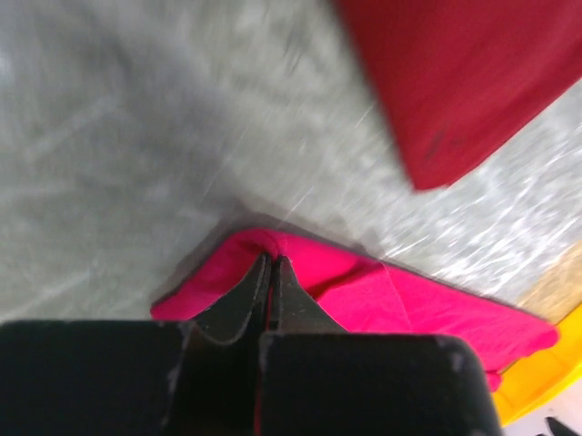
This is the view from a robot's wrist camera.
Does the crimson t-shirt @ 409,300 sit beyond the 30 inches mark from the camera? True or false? false
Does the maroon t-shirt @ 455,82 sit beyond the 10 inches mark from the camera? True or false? false
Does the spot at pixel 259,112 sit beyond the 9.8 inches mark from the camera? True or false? false
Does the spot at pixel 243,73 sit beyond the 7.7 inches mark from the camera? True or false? false
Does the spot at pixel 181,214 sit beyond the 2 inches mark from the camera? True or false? true
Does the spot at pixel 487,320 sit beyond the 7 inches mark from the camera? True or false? true
